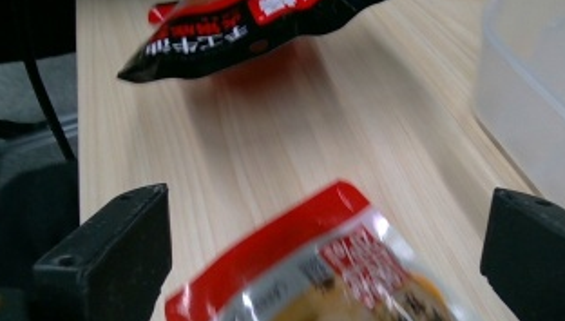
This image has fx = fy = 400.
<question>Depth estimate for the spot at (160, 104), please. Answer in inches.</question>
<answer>9 inches</answer>
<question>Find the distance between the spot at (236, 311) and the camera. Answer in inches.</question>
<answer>6 inches</answer>
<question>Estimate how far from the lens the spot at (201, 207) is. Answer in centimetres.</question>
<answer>18 centimetres</answer>
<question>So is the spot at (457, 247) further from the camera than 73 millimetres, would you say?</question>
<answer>yes</answer>
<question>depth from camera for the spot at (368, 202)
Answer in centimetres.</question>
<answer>17 centimetres</answer>
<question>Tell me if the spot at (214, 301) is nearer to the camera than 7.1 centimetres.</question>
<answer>no</answer>
